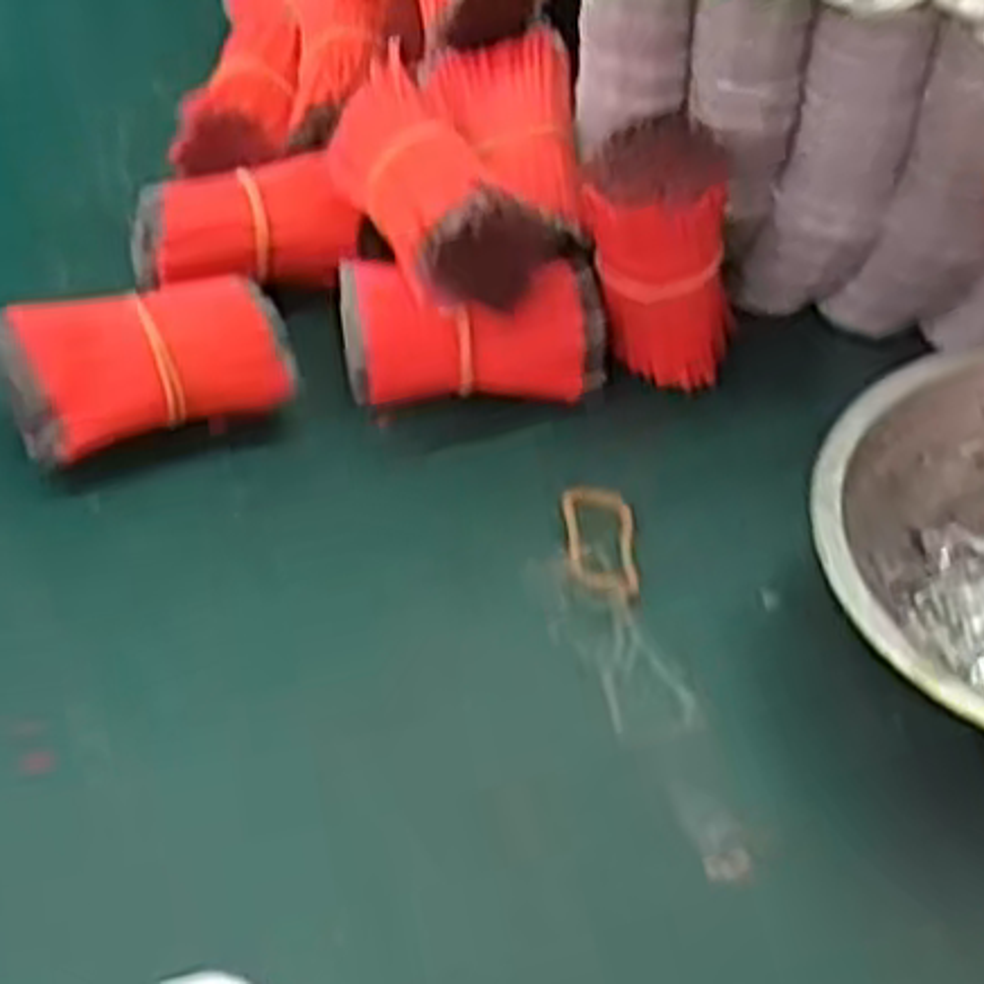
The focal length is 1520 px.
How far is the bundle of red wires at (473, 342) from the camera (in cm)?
42.0
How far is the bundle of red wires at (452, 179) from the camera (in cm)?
40.8
